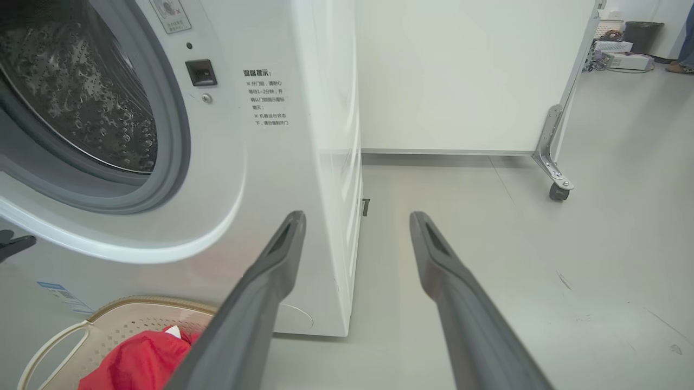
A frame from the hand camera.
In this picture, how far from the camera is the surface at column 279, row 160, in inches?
10 inches.

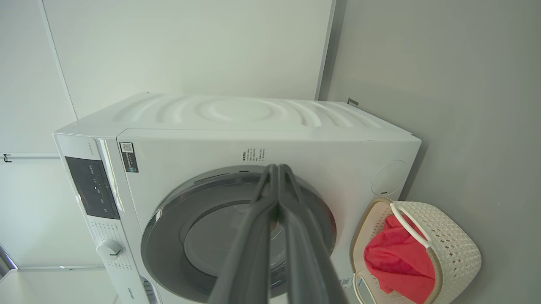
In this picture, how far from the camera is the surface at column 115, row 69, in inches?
28 inches.

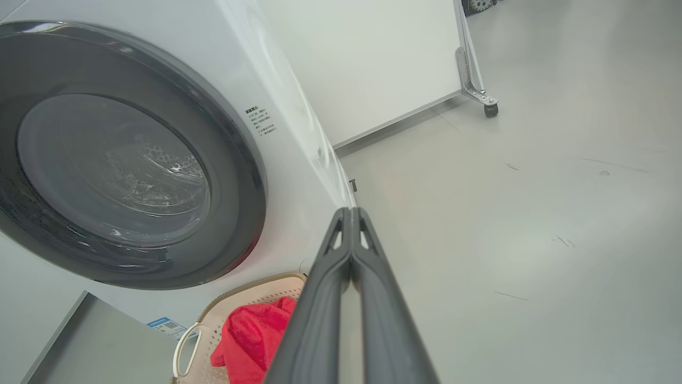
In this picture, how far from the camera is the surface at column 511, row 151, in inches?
30 inches.

